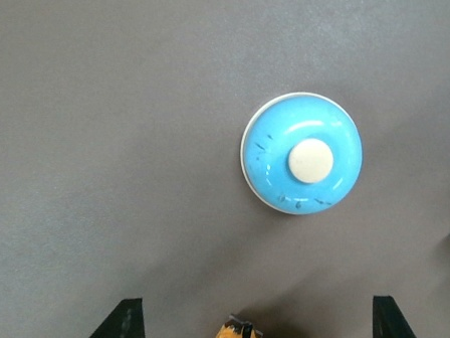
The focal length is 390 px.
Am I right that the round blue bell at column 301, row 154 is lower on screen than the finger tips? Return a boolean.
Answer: False.
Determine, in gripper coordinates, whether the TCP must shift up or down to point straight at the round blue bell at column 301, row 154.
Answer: Up.
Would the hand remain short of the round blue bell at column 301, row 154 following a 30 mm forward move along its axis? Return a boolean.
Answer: False
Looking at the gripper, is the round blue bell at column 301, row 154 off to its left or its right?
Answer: Right.
